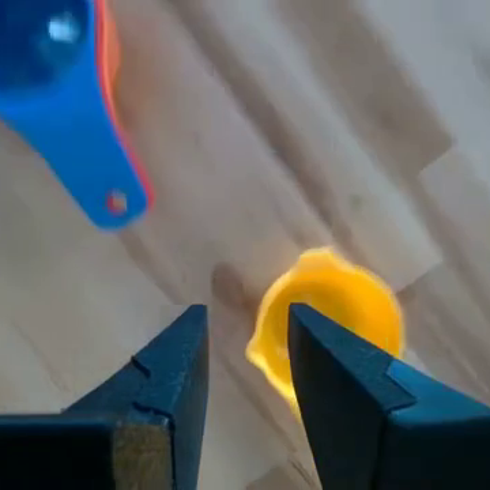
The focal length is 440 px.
Which way, left or right, should the view swing so the shot moves off the yellow cup located at [366, 302] and onto the blue cup located at [19, 56]?
left

In the camera view, does sliding the blue cup located at [19, 56] toward the yellow cup located at [366, 302] mean moving it left or right?
right

Rejecting the object shown higher in the frame, which of the yellow cup located at [366, 302] or the blue cup located at [19, 56] would be chosen?
the yellow cup

